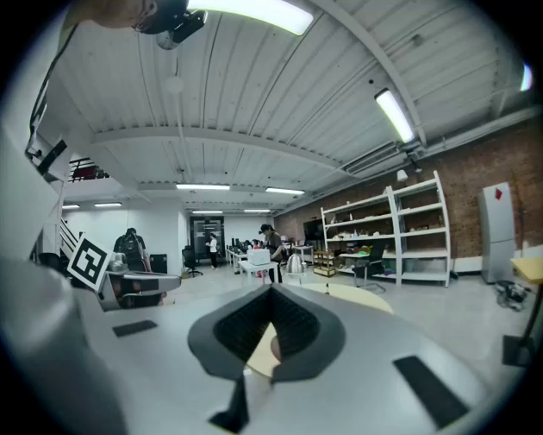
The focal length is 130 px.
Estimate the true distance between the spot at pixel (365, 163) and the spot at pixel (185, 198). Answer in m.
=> around 5.54m
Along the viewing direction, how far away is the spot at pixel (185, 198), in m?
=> around 4.21m
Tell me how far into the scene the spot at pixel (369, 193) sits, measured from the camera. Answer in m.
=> around 2.97m
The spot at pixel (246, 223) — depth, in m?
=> around 5.77m
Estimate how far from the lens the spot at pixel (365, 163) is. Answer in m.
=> around 2.40m
